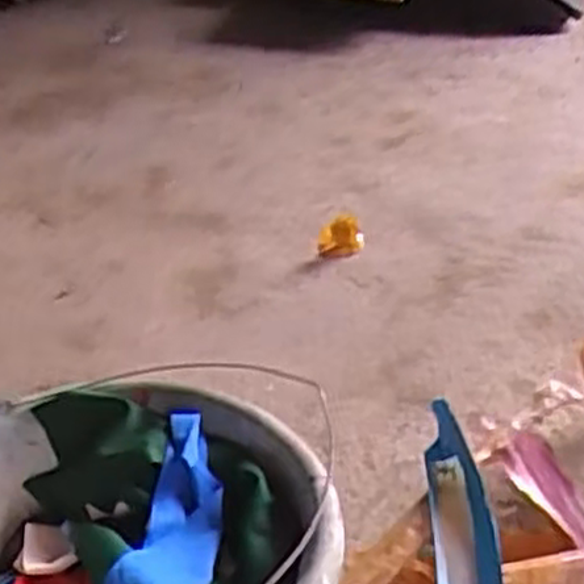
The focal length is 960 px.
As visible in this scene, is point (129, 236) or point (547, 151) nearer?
point (129, 236)

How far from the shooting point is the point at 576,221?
43.17 inches

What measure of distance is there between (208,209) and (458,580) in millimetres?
642

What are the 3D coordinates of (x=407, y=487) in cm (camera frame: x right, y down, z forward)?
(9.0, 15.4, 75.7)

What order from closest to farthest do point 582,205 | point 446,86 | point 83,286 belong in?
point 83,286
point 582,205
point 446,86

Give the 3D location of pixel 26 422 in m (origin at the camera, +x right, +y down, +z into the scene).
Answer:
(-0.167, 0.082, 0.590)

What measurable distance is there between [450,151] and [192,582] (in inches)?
33.37

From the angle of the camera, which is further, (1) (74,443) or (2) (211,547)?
(1) (74,443)

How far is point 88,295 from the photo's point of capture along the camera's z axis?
0.968 m

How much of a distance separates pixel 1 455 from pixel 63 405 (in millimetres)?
51

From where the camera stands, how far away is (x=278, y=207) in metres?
1.139

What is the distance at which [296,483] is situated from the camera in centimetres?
55.2

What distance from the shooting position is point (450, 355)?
0.905m

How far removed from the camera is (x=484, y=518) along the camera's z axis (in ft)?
1.998

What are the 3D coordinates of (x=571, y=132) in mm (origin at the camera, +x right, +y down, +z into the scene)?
(349, -197, 1296)

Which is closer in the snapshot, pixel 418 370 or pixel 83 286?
pixel 418 370

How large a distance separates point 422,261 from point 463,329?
0.365 ft

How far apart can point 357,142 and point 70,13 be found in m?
0.710

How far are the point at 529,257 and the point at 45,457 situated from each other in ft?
2.020

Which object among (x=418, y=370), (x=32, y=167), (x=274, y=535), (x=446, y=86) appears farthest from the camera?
(x=446, y=86)

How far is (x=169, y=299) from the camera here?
97.2 cm

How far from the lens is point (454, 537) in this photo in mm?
613

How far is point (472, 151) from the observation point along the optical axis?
4.176 feet
